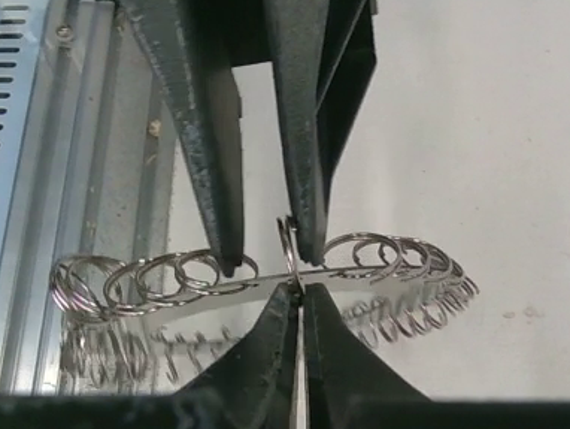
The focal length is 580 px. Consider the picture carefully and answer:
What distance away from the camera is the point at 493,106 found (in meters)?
0.363

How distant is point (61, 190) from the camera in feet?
1.110

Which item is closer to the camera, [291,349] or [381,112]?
[291,349]

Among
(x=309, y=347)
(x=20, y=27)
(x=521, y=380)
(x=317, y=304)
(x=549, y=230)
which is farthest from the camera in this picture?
(x=20, y=27)

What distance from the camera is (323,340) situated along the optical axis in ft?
0.336

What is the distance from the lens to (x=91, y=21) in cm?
38.2

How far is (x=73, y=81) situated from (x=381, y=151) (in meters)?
0.194

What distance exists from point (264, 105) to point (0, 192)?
0.161 metres

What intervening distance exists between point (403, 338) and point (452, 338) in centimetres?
2.7

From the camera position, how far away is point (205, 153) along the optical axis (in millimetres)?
135

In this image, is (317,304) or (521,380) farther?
(521,380)

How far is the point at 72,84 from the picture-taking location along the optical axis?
36.4cm

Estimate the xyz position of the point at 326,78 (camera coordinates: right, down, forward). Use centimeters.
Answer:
(1.2, -3.9, 16.8)

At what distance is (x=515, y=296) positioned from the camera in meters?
0.318

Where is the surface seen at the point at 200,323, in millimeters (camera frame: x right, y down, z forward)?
(-44, 57, 304)

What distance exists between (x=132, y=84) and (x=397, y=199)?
178 mm

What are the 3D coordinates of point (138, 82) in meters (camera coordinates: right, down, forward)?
(-0.091, -0.082, 0.367)

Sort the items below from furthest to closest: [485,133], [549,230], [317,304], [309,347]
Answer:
[485,133], [549,230], [317,304], [309,347]

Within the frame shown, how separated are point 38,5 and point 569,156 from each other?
353 mm

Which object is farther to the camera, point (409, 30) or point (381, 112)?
point (409, 30)

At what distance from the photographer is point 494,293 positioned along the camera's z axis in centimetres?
31.8

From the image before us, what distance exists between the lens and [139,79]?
1.206 feet

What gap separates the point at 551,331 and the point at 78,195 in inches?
10.88
